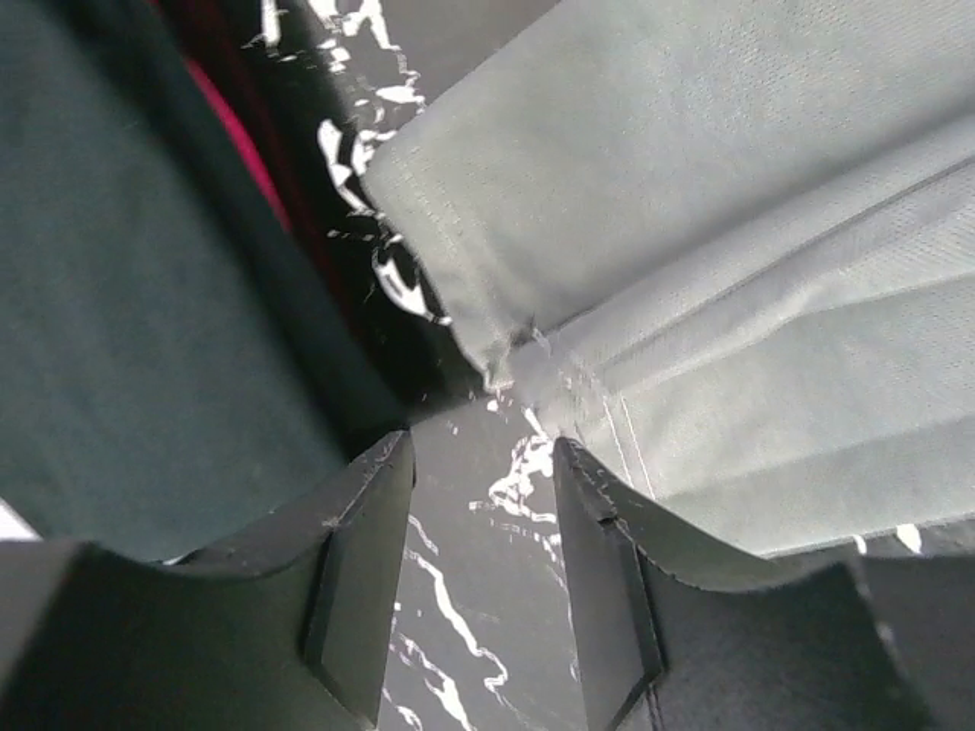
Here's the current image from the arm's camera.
hand lined up w/ the grey cloth at x=706, y=201 to within 3 cm?
Answer: no
Compute the distance along the gripper's forward axis from the finger tips to the grey cloth at x=706, y=201. Report lengths in cm. Tell me briefly.
Answer: Something like 7.6 cm.
